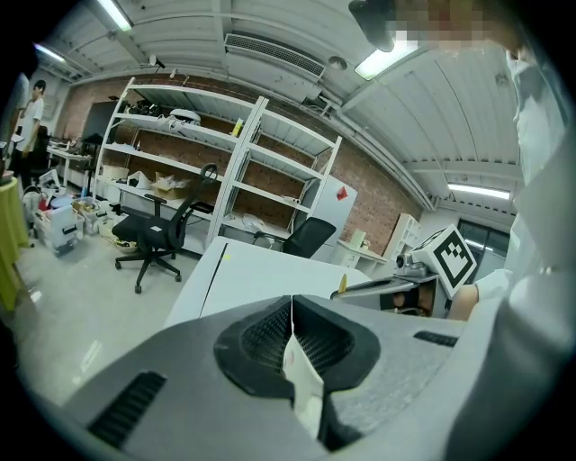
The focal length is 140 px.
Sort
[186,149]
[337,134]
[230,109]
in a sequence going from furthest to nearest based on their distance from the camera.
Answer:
1. [337,134]
2. [186,149]
3. [230,109]

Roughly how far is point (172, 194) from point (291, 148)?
177.0 centimetres

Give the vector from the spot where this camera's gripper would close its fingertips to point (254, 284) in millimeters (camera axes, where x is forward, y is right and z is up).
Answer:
(217, -100, -90)

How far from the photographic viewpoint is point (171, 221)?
0.847 m

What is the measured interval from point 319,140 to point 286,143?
26.61 inches

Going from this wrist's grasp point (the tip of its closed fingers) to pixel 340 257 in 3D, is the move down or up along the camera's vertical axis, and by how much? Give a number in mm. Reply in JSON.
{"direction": "down", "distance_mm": 421}

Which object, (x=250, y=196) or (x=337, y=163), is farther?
(x=337, y=163)

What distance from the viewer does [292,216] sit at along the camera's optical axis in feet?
7.285

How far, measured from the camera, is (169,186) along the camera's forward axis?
115.8 cm

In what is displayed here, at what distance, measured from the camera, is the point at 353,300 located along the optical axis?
0.469 feet

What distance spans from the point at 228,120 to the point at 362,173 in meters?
2.537

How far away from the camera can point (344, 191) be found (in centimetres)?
170.1

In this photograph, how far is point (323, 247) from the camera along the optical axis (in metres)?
1.878

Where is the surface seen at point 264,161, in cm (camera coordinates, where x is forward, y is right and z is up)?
(179.9, -37.0, 96.2)

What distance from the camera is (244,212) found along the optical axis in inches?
74.40

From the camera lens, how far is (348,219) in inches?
102.57

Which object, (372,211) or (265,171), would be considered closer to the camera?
(265,171)

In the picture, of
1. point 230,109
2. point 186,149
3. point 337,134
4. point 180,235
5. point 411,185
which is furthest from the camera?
point 411,185

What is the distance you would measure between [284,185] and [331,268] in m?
1.736

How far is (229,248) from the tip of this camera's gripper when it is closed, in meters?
0.406

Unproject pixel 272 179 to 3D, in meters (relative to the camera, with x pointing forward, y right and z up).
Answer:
(2.026, -0.278, 0.769)

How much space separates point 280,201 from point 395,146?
2674 mm

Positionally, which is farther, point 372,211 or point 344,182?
point 372,211

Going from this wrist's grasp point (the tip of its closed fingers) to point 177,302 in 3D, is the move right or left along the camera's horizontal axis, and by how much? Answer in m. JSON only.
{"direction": "left", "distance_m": 0.204}

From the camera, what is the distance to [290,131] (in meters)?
1.478

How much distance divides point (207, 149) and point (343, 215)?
220.5cm

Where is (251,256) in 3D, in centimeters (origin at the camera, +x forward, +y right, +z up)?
(46.4, -13.6, -9.6)
